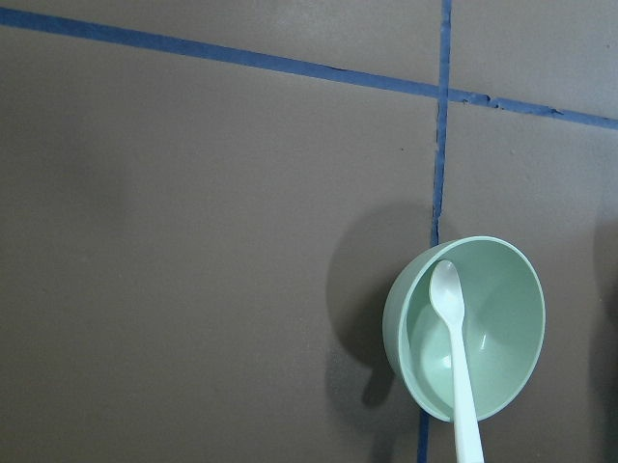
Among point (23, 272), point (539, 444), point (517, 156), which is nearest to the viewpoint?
point (23, 272)

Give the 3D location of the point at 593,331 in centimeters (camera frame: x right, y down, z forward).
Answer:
(28.5, 9.8, 45.0)

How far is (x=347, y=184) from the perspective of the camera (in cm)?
33.5

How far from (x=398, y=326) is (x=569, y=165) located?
261 millimetres

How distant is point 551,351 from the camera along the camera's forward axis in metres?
0.43

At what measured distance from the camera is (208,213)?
296 millimetres

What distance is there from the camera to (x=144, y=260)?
0.28 meters

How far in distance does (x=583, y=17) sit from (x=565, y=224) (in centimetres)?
19.8

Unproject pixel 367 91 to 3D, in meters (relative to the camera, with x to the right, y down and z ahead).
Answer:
(0.044, -0.108, 0.338)

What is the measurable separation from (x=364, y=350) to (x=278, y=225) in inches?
4.73

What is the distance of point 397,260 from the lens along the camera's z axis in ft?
1.17

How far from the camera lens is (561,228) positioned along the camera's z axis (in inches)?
16.74

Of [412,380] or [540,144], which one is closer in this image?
[412,380]

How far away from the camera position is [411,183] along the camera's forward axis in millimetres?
358

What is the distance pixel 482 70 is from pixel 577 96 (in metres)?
0.12

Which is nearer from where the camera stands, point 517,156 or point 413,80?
point 413,80

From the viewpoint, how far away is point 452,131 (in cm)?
37.0

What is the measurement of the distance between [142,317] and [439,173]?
0.820 ft

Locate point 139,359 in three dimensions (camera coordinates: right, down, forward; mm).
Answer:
(-107, 79, 284)

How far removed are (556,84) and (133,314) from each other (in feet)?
1.35

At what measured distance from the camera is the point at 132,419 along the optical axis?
0.28 metres

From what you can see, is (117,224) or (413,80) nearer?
(117,224)

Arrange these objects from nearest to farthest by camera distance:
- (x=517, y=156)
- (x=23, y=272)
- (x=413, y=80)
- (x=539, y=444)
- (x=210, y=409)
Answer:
(x=23, y=272), (x=210, y=409), (x=413, y=80), (x=517, y=156), (x=539, y=444)
